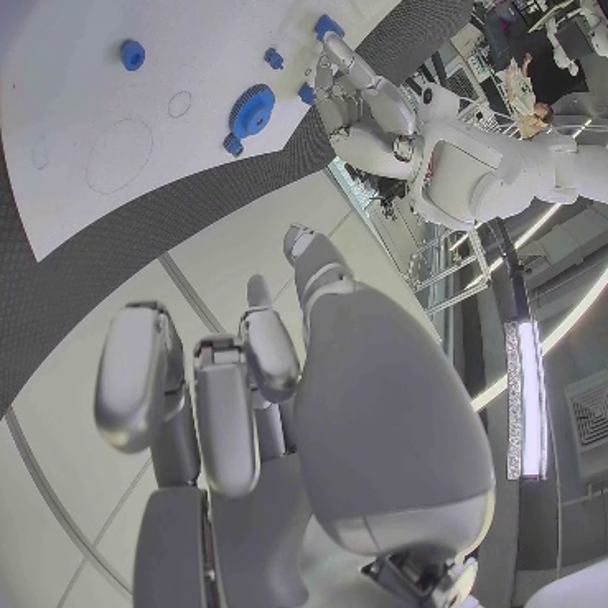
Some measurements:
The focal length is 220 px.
> Let me check the distance from the point at (308, 188) to the point at (322, 150). Answer in cm. Number only.
72.3
> Distance between the point at (162, 211) and the point at (317, 157) please
Answer in cm. Number only.
49.2
> Now find how far the point at (206, 272) is from the point at (368, 247). Answer in cm. Number only.
95.6
> What's the distance from my viewpoint to the point at (308, 188) in cm? Number only.
129.1
> So how far away from us is the point at (162, 211) in this picture in cm? Number only.
26.7
